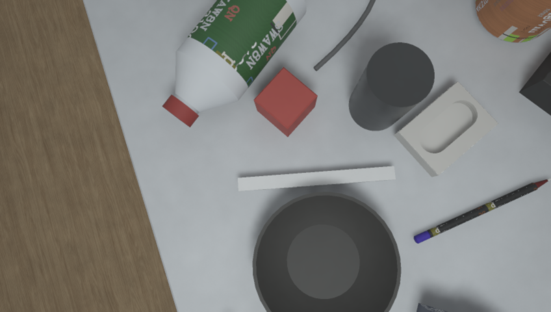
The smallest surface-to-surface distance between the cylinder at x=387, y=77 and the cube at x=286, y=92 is 32mm.
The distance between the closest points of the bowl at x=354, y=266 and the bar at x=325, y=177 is 18mm.
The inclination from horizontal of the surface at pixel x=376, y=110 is 90°.
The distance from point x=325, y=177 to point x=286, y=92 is 84mm.
